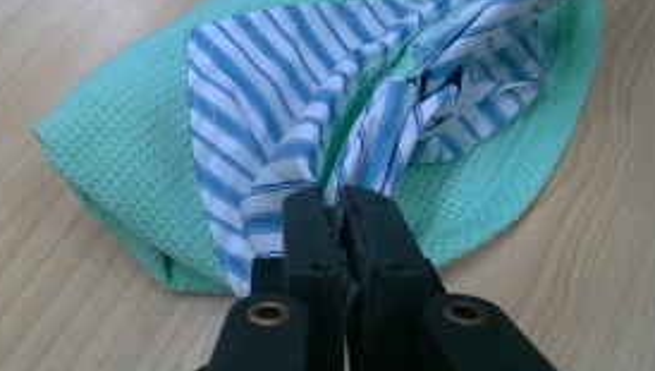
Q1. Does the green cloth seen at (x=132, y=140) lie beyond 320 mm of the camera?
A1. no

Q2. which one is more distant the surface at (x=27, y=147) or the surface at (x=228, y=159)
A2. the surface at (x=27, y=147)

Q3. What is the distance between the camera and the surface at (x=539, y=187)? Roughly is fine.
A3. 155 mm

